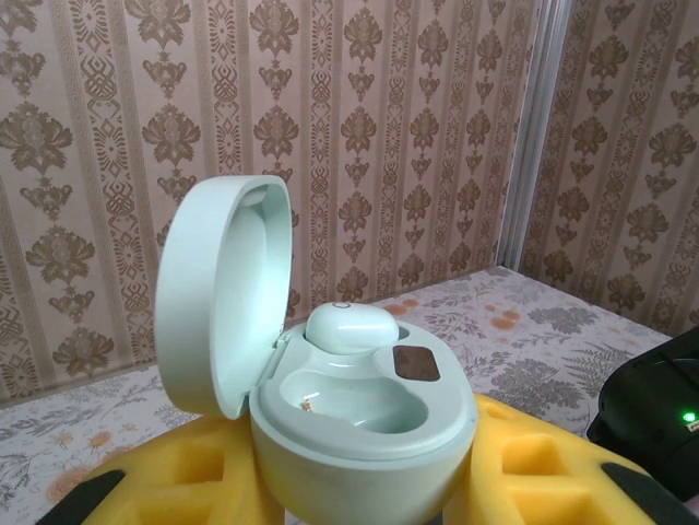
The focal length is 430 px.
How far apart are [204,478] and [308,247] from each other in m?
0.636

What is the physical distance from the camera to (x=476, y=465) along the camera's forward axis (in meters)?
0.062

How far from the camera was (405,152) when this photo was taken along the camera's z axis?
74.9 cm

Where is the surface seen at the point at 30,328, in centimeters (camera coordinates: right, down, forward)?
(-39.4, 8.0, 51.3)

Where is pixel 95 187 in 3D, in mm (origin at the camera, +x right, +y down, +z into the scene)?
(-307, -90, 503)

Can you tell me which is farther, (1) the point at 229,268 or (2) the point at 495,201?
(2) the point at 495,201

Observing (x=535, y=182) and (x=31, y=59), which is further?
(x=535, y=182)

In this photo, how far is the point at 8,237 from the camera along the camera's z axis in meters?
0.472

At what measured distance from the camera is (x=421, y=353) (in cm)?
8.8

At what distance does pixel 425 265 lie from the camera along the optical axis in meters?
0.875

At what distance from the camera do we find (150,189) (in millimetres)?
538

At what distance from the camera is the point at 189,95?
527 mm

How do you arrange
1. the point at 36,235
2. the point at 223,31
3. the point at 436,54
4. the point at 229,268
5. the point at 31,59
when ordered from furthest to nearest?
the point at 436,54
the point at 223,31
the point at 36,235
the point at 31,59
the point at 229,268

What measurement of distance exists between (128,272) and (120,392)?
0.494 ft

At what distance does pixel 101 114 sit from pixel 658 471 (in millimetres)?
577

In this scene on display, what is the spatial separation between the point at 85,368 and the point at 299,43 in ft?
1.724

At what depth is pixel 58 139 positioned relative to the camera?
0.468 metres

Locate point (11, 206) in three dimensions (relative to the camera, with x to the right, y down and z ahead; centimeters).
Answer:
(-37.7, -6.3, 46.4)

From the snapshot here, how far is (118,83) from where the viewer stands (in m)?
0.481

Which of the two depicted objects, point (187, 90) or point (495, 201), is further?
point (495, 201)

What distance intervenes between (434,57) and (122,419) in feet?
2.287

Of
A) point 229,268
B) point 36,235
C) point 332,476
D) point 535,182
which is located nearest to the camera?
point 332,476

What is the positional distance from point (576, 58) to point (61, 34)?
0.830m
